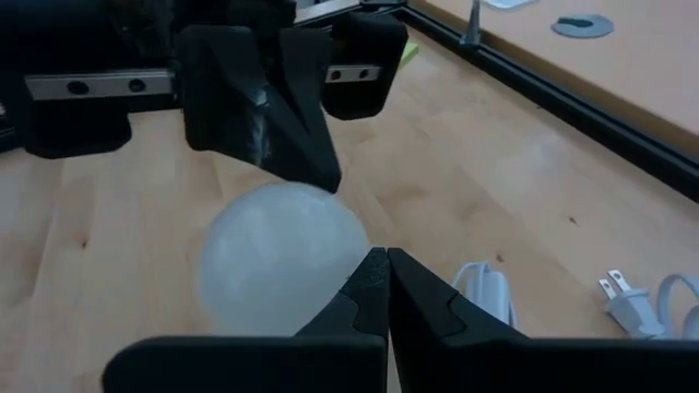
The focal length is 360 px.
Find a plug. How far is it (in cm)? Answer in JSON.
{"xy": [629, 309], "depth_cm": 21.0}
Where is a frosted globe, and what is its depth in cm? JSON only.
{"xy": [285, 250], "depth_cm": 10.9}
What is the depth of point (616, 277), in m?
0.227
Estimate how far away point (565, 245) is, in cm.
26.4
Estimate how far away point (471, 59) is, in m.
0.458
